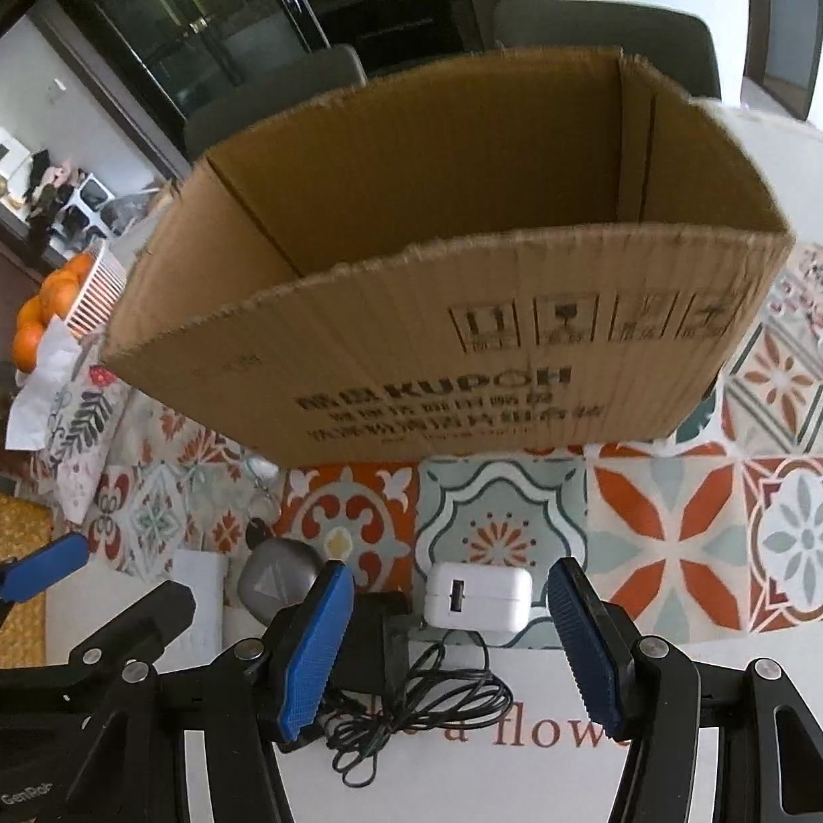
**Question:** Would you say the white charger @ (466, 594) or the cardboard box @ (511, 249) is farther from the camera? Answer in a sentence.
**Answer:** Of the white charger @ (466, 594) and the cardboard box @ (511, 249), the camera is farther from the white charger.

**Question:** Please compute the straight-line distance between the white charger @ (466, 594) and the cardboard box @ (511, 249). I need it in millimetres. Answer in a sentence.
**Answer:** The straight-line distance between the white charger @ (466, 594) and the cardboard box @ (511, 249) is 131 mm.

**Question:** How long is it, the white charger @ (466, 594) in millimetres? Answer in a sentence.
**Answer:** Based on the photo, the length of the white charger @ (466, 594) is estimated at 44 mm.

